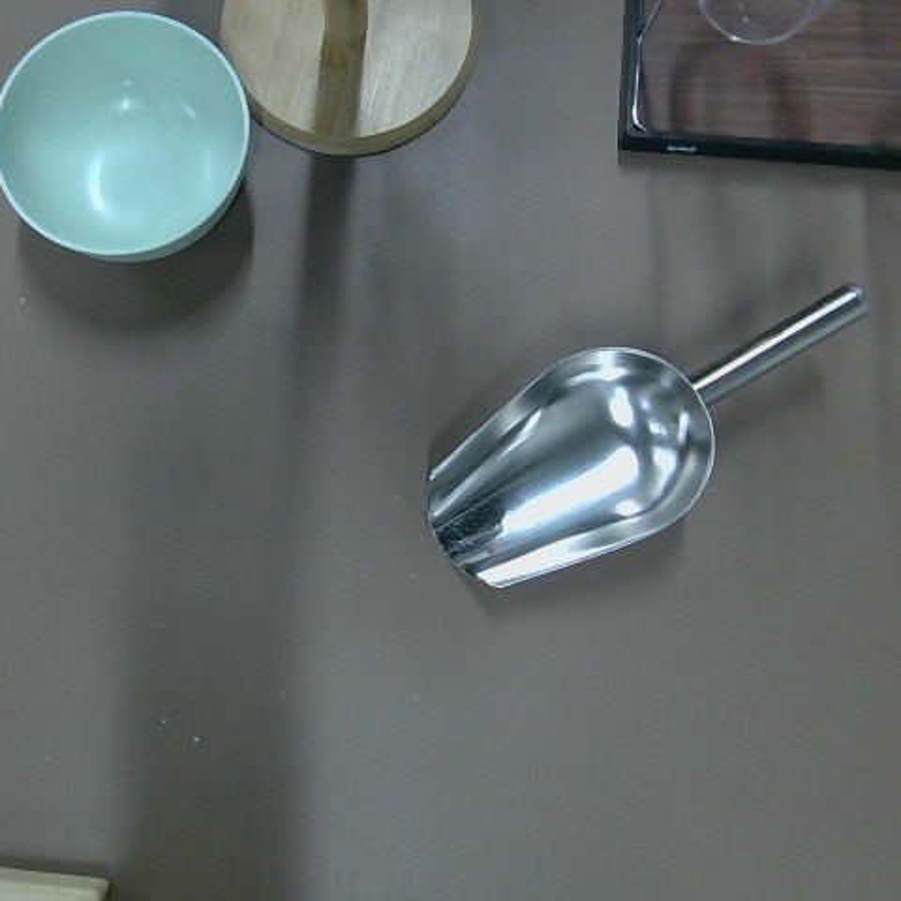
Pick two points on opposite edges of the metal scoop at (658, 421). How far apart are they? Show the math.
Actual span ≈ 21.2 cm
Opposite edges: (436, 532), (816, 343)
Span in pixels = √((816 - 436)² + (532 - 343)²) = 424 px
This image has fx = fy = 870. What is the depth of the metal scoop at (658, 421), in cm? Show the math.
Depth = focal length · actual span / span in pixels = 870 · 21.2 / 424 = 43.5 cm
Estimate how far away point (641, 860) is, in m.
0.440
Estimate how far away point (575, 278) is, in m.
0.487
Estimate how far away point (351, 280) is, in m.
0.491
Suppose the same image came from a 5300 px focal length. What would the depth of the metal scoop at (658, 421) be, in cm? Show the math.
Depth = focal length · actual span / span in pixels = 5300 · 21.2 / 424 = 265.0 cm
